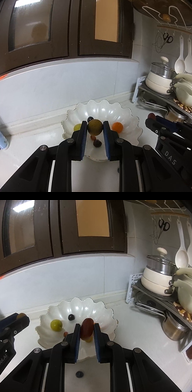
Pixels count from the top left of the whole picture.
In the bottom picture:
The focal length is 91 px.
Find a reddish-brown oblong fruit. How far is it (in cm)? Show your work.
Pixel: (87, 329)
Endpoints: (84, 340), (89, 317)
Size in pixels = √((89 - 84)² + (340 - 317)²) = 24 px
True size ≈ 3.3 cm
Depth = focal length · true size / size in pixels = 91 · 3.3 / 24 = 12.5 cm
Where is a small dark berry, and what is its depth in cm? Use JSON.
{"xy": [71, 317], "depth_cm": 37.7}
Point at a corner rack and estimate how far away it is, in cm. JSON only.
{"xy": [149, 294], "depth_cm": 29.9}
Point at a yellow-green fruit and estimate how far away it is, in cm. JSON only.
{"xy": [55, 325], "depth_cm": 31.6}
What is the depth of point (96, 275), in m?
0.400
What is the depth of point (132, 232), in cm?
33.4
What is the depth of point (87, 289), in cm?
42.7
